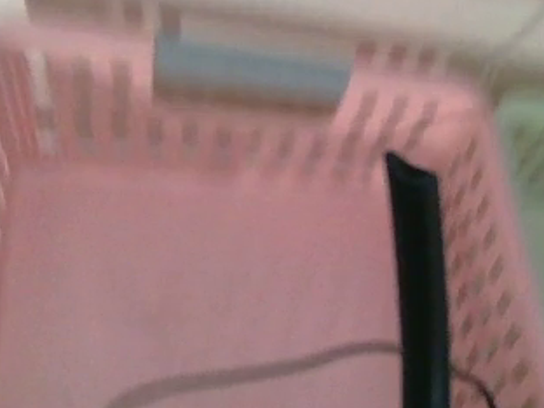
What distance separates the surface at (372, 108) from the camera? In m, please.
The surface at (372, 108) has a depth from the camera of 0.309 meters.
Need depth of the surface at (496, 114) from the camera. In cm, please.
The z-distance from the camera to the surface at (496, 114) is 30.4 centimeters.
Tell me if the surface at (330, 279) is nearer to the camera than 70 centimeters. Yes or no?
Yes.
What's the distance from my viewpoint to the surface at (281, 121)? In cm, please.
The distance from the camera to the surface at (281, 121) is 31.3 centimeters.
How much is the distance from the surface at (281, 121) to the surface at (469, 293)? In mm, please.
The vector from the surface at (281, 121) to the surface at (469, 293) has a length of 114 millimeters.
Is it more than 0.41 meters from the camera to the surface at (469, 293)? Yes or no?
No.
